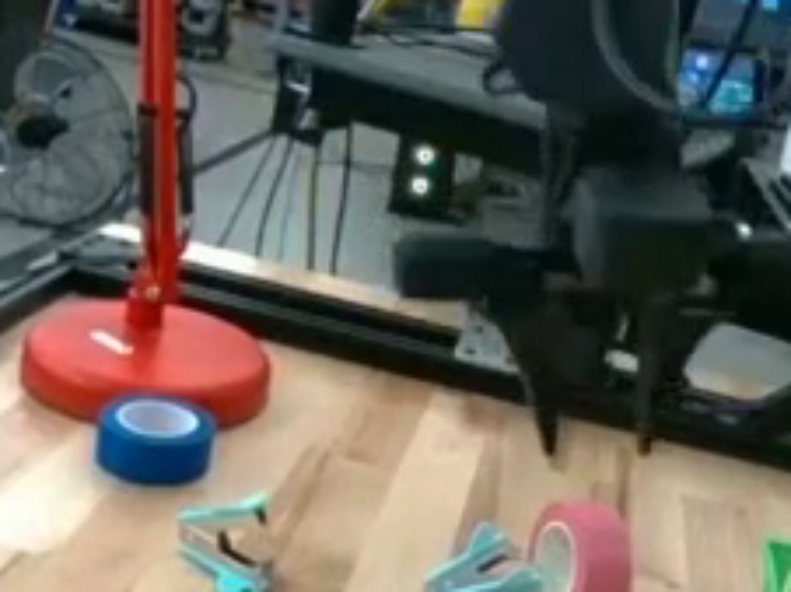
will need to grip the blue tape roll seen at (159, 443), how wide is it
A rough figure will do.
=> 6 centimetres
